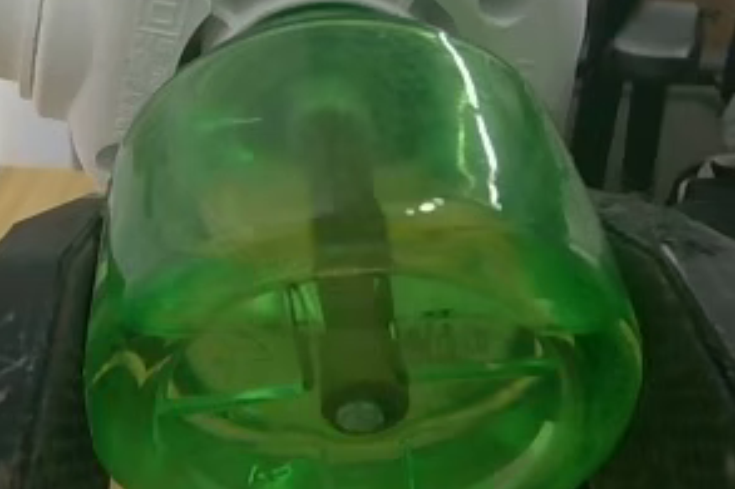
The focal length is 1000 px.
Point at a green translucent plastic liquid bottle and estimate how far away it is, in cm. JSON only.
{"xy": [362, 349], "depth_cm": 7.1}
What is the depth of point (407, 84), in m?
0.078
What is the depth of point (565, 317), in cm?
7.0
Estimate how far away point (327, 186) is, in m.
0.071
